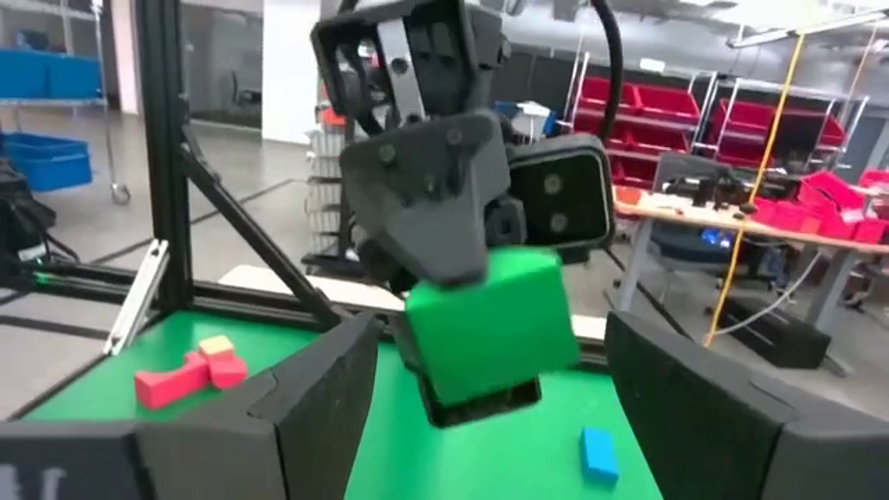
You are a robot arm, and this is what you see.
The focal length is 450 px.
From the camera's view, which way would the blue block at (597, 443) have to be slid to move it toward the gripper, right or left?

left

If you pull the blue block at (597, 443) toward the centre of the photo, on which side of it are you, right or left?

left

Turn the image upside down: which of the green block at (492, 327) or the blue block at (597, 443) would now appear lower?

the green block

